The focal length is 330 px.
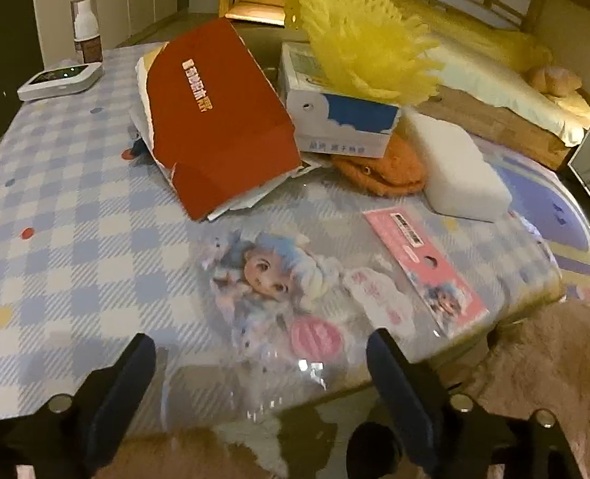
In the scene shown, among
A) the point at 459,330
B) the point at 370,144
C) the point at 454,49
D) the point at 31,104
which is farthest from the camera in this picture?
the point at 454,49

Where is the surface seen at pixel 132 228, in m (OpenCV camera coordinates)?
(-0.086, -0.007, 0.159)

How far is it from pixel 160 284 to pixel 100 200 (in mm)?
74

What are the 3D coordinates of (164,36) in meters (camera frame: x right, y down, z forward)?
(-0.751, -1.255, 1.594)

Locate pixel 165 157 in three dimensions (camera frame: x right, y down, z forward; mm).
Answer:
(-70, -46, 167)

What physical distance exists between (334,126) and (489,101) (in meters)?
1.52

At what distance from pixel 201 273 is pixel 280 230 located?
0.05 meters

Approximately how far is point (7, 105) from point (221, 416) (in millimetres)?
1205

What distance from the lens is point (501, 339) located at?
0.653ft

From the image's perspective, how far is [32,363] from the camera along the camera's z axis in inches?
3.95

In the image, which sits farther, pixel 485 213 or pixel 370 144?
pixel 485 213

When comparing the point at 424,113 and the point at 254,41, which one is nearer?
the point at 254,41

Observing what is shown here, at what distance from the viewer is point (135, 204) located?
0.17m

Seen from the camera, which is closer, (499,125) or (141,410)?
(141,410)

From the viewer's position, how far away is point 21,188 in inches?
6.38

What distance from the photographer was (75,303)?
0.12m

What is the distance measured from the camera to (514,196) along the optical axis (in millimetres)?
1115

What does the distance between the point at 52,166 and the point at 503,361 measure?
0.35 m

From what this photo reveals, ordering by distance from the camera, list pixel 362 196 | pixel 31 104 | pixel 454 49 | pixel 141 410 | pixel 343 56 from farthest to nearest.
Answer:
pixel 454 49 → pixel 31 104 → pixel 362 196 → pixel 343 56 → pixel 141 410

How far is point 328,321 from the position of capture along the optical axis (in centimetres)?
14.6

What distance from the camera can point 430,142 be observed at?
225 millimetres

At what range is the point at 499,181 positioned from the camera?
21.7 centimetres

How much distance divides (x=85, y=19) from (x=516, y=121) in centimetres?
174.7
